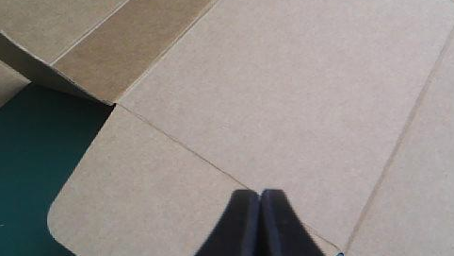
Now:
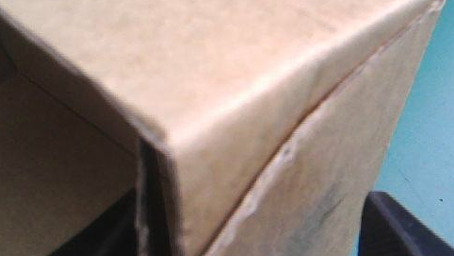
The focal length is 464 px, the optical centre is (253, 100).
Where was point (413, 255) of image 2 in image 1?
on the gripper
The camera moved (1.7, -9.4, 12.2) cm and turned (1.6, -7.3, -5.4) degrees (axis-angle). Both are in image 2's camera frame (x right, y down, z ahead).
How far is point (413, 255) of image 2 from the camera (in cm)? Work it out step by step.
Match in image 1: it moves with the camera, so can't triangulate
Depth ≈ 8.8 cm
